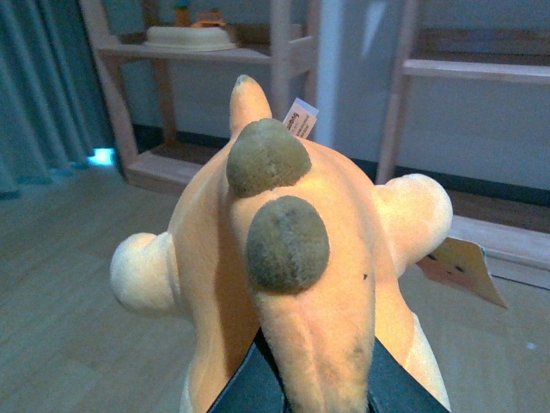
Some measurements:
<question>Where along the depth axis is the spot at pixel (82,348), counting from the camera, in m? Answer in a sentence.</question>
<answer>Along the camera's viewing axis, the spot at pixel (82,348) is 0.709 m out.</answer>
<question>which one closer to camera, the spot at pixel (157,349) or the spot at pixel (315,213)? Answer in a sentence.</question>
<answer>Depth-wise, of the spot at pixel (157,349) and the spot at pixel (315,213), the nearer is the spot at pixel (315,213).</answer>
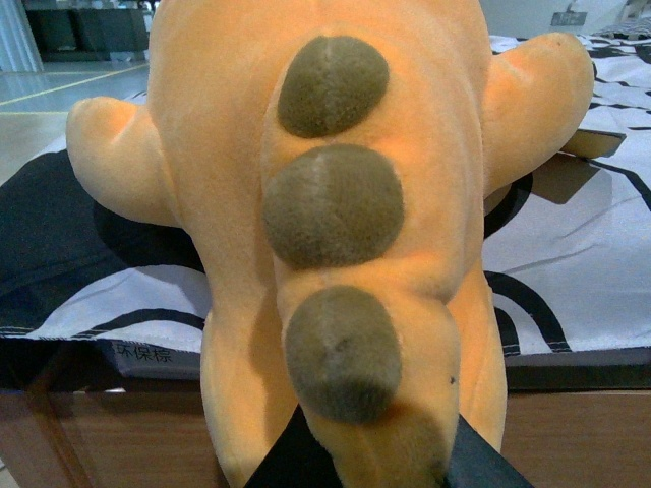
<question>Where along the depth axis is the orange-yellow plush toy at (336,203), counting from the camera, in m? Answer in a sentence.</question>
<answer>Along the camera's viewing axis, the orange-yellow plush toy at (336,203) is 0.059 m out.</answer>
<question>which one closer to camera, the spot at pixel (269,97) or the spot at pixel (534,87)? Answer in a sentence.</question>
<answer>Depth-wise, of the spot at pixel (269,97) and the spot at pixel (534,87), the nearer is the spot at pixel (269,97).</answer>
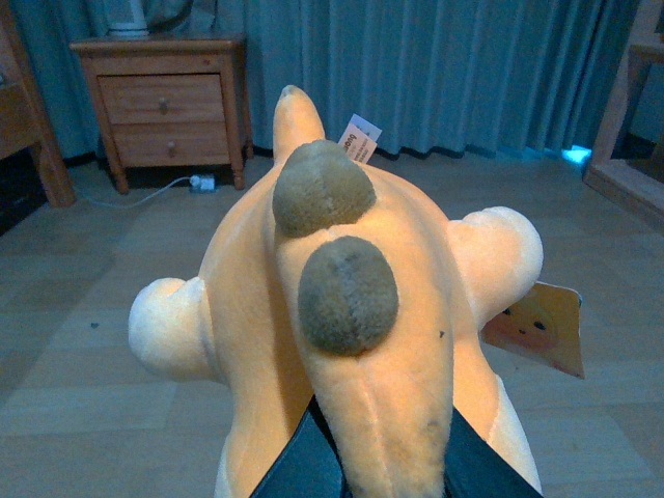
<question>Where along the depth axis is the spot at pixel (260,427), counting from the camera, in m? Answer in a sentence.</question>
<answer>Along the camera's viewing axis, the spot at pixel (260,427) is 0.120 m out.</answer>
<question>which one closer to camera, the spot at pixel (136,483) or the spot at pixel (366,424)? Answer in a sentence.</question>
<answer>Depth-wise, of the spot at pixel (136,483) and the spot at pixel (366,424), the nearer is the spot at pixel (366,424).</answer>
